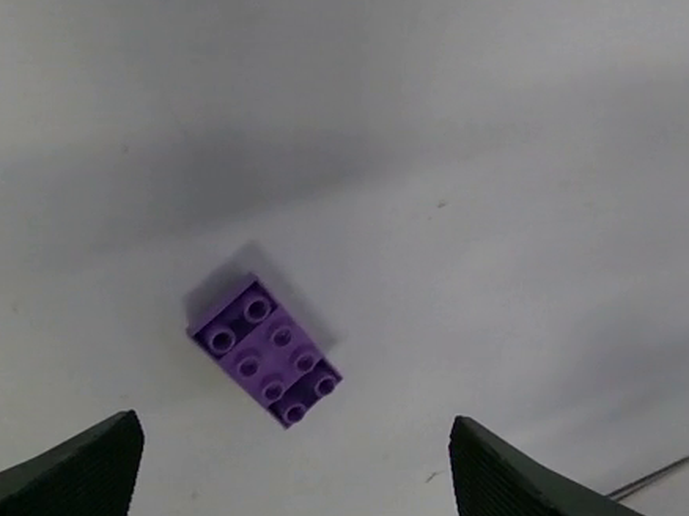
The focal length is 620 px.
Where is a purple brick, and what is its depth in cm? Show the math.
Location: (244, 332)
Edges: (236, 380), (298, 325)
Size in pixels = sqrt((298 - 236)^2 + (380 - 325)^2) = 83 px
Actual size ≈ 3.0 cm
Distance = focal length * actual size / size in pixels = 620 * 3.0 / 83 = 22.4 cm
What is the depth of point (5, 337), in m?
0.197
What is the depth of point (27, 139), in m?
0.173
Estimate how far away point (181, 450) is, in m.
0.251
